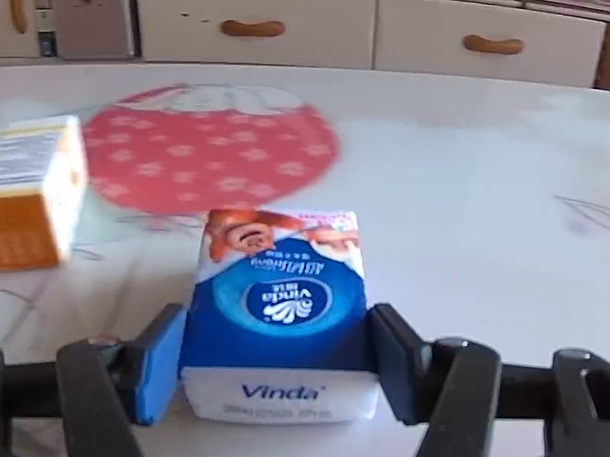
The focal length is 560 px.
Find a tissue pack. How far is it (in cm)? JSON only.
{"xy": [278, 348], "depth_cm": 11.8}
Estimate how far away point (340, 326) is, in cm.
12.2
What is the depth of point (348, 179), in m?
0.259
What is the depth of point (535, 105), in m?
0.326
